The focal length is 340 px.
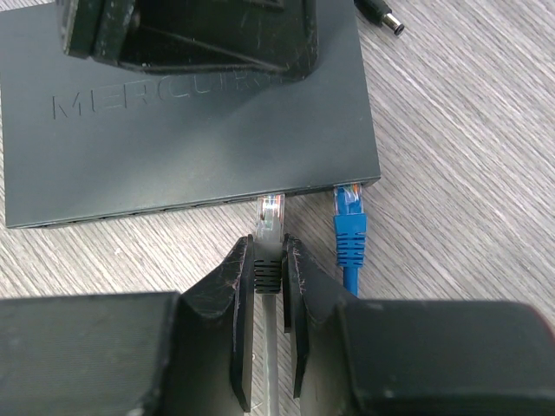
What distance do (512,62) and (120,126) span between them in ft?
0.581

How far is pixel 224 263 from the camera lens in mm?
108

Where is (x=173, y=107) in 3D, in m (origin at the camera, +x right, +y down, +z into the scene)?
(-0.044, -0.042, 0.141)

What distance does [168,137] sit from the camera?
5.53 inches

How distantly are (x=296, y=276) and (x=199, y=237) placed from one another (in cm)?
7.6

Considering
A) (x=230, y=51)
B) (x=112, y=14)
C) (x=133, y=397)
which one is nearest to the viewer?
(x=133, y=397)

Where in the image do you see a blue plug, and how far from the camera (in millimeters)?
(349,230), 139 millimeters

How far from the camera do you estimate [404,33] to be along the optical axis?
160 millimetres

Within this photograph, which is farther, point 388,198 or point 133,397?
point 388,198

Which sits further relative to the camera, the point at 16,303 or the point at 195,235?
the point at 195,235

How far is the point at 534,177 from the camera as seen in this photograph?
149mm

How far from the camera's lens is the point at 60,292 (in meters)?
0.164

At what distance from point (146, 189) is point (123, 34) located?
0.074 m

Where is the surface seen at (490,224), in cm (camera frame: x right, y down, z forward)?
(9.4, 0.7, 14.9)

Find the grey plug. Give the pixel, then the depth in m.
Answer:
[271, 217], 0.138 m

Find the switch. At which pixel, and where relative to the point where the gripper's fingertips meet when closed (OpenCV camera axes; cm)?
(191, 146), offset (-3.3, -4.3, -1.0)

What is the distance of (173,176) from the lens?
13.9 cm

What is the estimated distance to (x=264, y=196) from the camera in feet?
0.454

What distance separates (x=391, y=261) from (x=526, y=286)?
5.8 cm

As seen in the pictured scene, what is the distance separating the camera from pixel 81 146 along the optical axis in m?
0.143
